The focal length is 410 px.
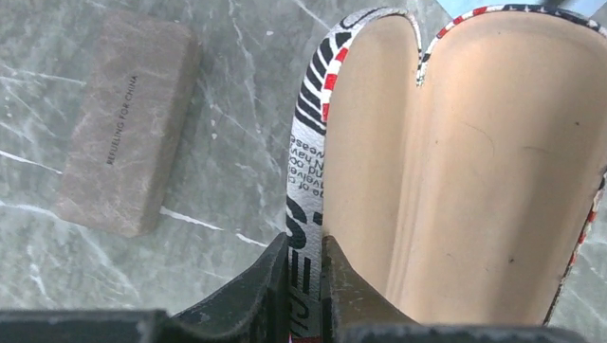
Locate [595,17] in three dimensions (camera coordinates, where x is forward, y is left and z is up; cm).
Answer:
(32.1, -23.5, 12.4)

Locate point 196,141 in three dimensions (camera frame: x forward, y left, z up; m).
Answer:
(0.335, 0.085, 0.024)

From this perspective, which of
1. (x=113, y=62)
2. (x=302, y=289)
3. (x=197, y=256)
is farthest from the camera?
(x=197, y=256)

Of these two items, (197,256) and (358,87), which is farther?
(197,256)

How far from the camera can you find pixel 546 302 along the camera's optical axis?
145mm

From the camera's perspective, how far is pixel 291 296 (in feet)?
0.362

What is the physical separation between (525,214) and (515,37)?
0.208ft

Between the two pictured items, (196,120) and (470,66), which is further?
(196,120)

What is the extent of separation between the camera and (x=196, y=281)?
1.078ft

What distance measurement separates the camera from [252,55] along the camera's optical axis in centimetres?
33.6

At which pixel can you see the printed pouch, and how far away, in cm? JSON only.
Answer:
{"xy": [484, 162], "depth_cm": 14.3}

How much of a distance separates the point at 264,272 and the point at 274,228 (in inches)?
8.89

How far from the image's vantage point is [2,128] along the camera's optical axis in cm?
34.5

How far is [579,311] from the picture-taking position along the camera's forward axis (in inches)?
12.16

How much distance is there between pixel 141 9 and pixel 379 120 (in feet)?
0.945

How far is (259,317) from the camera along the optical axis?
7.7cm

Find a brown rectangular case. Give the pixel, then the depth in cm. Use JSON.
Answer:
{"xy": [128, 134], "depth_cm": 30.3}

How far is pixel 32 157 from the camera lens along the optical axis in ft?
1.123

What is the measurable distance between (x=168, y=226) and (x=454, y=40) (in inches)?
10.77
